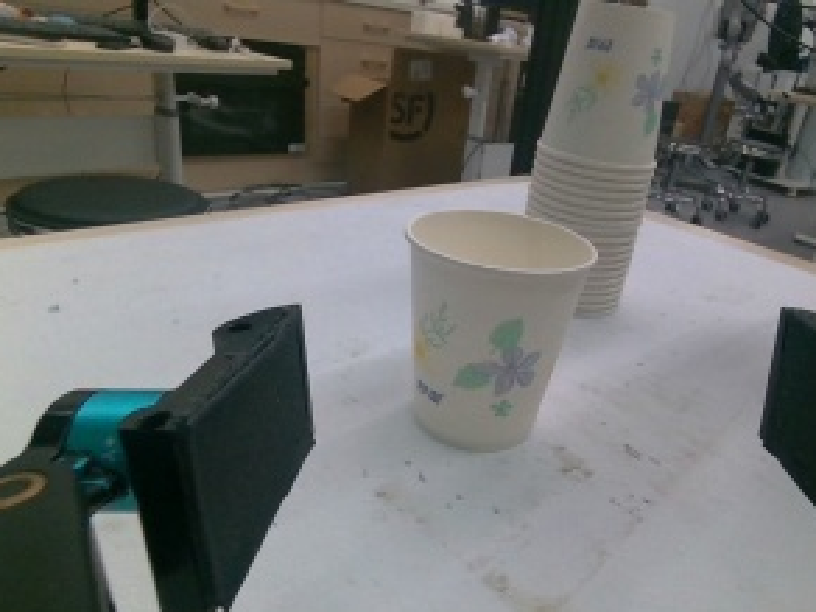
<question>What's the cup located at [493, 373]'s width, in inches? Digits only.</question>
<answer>2.2</answer>
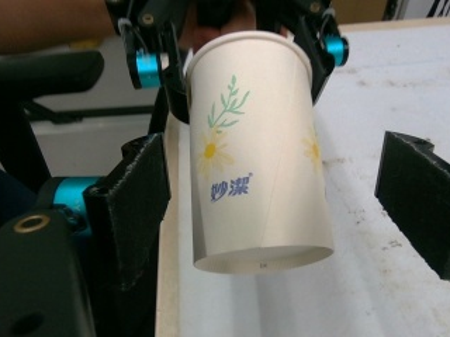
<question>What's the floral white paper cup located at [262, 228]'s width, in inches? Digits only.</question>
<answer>1.7</answer>
